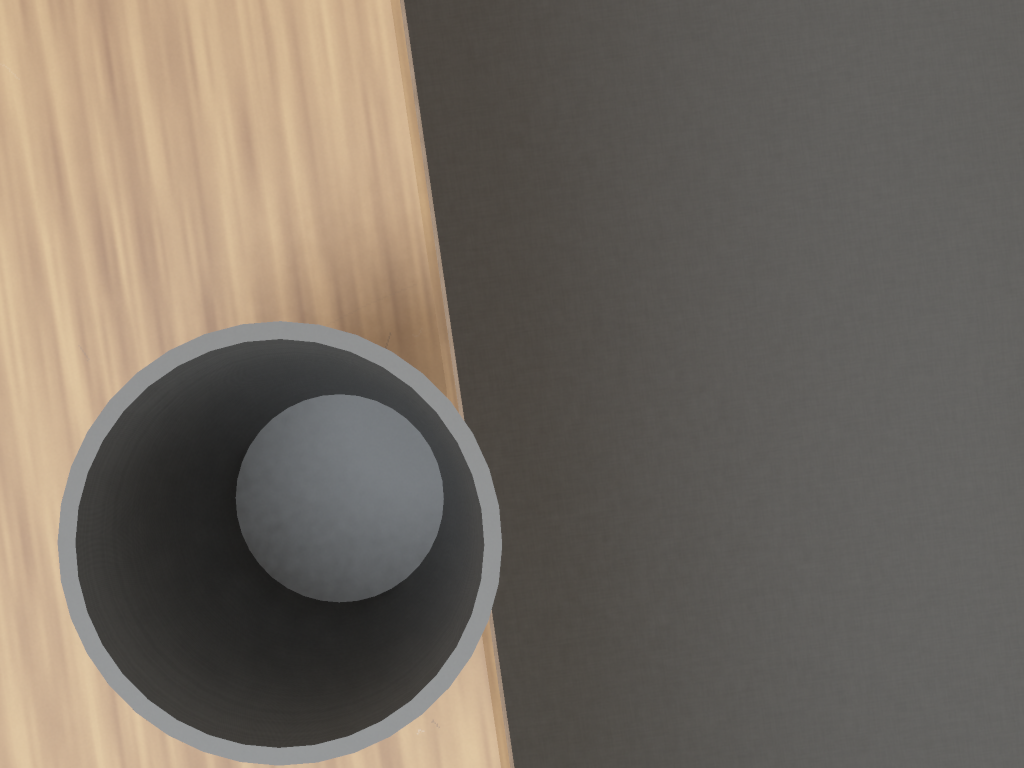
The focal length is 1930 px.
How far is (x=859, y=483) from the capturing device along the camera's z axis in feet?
3.737

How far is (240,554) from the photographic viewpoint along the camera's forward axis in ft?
1.382

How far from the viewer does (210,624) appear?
1.232ft

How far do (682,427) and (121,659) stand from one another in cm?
82.9

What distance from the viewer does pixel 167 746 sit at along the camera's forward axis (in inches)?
17.09

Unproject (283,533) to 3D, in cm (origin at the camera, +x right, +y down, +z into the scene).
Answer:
(-5.1, 3.3, 42.9)

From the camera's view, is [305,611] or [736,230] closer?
[305,611]

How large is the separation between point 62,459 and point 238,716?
0.384 ft

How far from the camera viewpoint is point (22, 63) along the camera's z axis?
0.432 m

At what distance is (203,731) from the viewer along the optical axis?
325mm

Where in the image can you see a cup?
(279, 543)

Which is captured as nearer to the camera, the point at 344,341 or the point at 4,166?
the point at 344,341

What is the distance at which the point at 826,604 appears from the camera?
3.740 ft

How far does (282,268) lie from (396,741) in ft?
0.359

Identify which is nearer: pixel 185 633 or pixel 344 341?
pixel 344 341

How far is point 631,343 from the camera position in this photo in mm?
1139

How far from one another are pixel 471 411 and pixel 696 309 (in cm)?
14.6

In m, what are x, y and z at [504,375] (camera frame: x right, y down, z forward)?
(-0.004, -0.005, 1.140)
